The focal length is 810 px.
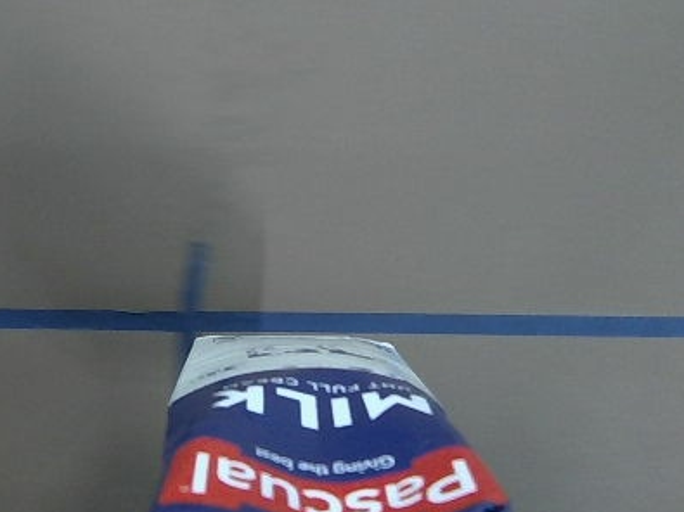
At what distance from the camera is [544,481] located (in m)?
0.400

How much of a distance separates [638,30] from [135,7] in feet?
0.776

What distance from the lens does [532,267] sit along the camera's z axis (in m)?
0.392

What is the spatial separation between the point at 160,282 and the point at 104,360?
0.149 ft

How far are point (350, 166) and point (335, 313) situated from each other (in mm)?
70

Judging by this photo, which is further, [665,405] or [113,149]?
[665,405]

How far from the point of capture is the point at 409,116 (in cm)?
38.1

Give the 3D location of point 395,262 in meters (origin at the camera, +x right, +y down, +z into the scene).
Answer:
(0.025, 0.003, 0.386)

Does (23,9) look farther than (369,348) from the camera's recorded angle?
Yes

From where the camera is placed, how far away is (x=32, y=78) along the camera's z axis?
36.2 cm

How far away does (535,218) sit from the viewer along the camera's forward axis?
391mm

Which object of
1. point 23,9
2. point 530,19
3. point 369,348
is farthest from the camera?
point 530,19

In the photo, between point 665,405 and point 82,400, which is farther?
point 665,405

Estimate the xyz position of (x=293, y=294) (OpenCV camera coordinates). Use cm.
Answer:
(-2.3, 1.8, 38.2)

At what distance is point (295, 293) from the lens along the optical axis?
382mm

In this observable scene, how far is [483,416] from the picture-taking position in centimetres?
39.5

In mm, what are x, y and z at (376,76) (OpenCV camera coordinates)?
(16, -84, 378)

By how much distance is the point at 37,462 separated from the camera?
37.5cm

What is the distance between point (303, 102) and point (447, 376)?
14.6 cm

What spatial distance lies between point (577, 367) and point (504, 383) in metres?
0.035

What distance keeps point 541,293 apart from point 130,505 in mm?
219

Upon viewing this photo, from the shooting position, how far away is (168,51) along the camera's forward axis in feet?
1.206

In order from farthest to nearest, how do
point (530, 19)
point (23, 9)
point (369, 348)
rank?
point (530, 19)
point (23, 9)
point (369, 348)
